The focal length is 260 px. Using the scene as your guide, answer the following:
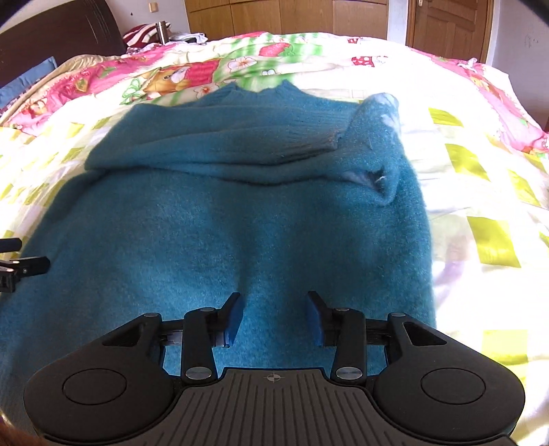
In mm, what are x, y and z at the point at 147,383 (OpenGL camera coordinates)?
(-31, -35, -49)

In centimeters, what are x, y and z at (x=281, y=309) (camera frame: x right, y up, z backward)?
(0.4, -4.9, -16.8)

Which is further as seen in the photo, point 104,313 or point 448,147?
point 448,147

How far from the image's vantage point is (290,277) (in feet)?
0.598

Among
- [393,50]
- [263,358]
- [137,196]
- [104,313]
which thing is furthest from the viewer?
[393,50]

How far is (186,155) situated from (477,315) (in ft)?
1.052

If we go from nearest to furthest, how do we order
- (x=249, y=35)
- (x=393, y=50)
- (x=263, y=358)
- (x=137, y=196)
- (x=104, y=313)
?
1. (x=263, y=358)
2. (x=104, y=313)
3. (x=137, y=196)
4. (x=393, y=50)
5. (x=249, y=35)

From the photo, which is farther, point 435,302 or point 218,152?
point 218,152

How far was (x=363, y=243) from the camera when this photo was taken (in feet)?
0.623

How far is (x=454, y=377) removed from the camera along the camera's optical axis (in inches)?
1.81

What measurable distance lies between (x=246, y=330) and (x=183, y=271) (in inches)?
2.77

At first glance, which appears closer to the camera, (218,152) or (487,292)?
(487,292)

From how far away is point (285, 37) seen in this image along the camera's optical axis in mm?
675

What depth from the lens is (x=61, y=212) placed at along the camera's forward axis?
244 millimetres

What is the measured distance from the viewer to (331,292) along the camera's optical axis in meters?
0.171

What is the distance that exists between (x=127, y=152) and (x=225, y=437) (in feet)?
1.073

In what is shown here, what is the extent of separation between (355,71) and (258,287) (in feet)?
1.368

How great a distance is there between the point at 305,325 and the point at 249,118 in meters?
0.248

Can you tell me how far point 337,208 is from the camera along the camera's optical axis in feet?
0.698

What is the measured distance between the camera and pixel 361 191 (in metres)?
0.217

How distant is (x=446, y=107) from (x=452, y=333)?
0.369 meters

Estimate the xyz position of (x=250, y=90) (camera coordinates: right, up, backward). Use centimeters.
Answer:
(-4.4, 26.3, -40.2)

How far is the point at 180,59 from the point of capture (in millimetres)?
627
